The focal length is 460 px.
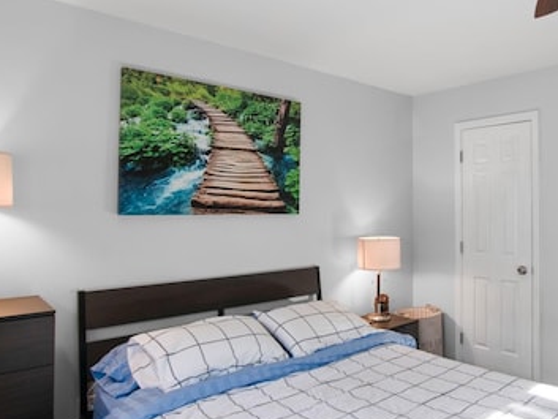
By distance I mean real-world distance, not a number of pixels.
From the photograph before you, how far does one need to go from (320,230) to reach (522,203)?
5.33ft

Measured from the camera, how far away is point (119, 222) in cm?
283

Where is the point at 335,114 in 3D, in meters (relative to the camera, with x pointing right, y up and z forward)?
(0.47, 0.77, 3.72)

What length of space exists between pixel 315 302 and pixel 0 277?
1.67 metres

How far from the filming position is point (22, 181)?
2.58 m

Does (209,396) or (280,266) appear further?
(280,266)

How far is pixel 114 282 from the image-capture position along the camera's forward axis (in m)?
2.81

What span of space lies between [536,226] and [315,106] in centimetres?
196

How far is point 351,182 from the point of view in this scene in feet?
12.5

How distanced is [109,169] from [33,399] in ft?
3.90

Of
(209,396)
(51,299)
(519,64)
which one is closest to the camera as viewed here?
(209,396)

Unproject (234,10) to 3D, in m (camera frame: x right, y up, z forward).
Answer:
(-0.23, 1.10, 2.59)

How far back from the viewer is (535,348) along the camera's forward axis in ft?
10.9

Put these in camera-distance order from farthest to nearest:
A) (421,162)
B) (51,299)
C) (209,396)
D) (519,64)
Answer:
(421,162), (519,64), (51,299), (209,396)

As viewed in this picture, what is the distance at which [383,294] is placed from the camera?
149 inches

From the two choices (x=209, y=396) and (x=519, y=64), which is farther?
(x=519, y=64)

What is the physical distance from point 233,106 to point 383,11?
1175 millimetres

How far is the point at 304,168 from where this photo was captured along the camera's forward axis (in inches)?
139

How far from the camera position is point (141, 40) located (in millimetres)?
2873

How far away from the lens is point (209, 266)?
3110 mm

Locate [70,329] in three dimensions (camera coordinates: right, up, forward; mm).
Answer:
(-1069, -629, 2689)

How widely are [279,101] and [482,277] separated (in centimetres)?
221

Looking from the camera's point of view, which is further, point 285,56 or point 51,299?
point 285,56
